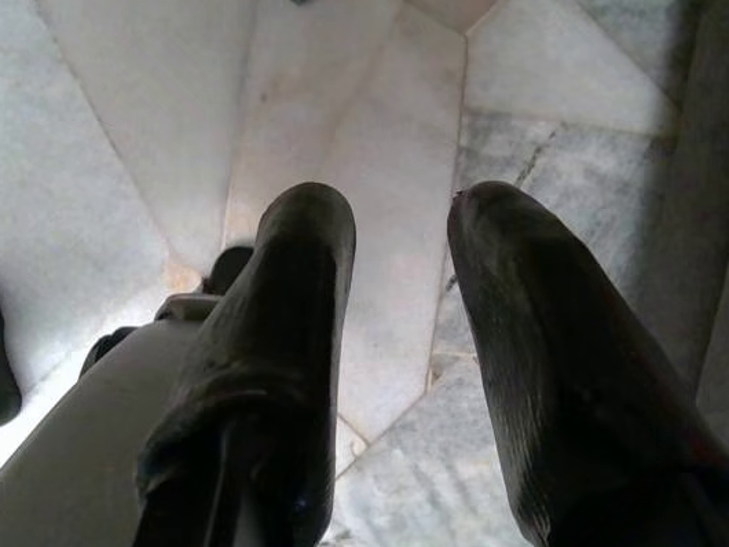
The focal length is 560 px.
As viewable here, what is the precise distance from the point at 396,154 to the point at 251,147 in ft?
0.534

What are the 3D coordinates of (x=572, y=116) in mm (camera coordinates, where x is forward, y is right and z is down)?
(644, 245, -186)

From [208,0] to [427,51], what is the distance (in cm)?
24.2

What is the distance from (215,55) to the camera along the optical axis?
0.597 metres

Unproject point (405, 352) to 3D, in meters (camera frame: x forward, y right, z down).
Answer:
(0.662, 0.048, 0.094)

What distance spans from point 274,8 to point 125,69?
170mm

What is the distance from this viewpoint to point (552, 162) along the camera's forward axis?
0.649 metres

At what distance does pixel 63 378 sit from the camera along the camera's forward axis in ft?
2.046

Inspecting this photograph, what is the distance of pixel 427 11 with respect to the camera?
0.614m

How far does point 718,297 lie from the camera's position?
477 mm

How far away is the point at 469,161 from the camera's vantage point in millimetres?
640

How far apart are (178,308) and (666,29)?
636mm

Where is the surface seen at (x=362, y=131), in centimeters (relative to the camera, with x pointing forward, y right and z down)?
(62.3, -0.3, -16.0)

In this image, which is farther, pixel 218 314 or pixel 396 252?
pixel 396 252

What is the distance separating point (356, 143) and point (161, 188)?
0.721 feet

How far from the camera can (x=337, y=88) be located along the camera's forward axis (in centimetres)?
61.4

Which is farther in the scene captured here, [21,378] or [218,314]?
[21,378]

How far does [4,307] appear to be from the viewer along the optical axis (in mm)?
608

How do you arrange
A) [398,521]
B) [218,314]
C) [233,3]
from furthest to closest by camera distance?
1. [398,521]
2. [233,3]
3. [218,314]

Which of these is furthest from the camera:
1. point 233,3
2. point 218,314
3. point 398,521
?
point 398,521

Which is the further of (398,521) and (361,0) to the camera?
(398,521)

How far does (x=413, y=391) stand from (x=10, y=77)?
1.821 ft

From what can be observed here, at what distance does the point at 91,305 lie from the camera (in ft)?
2.025
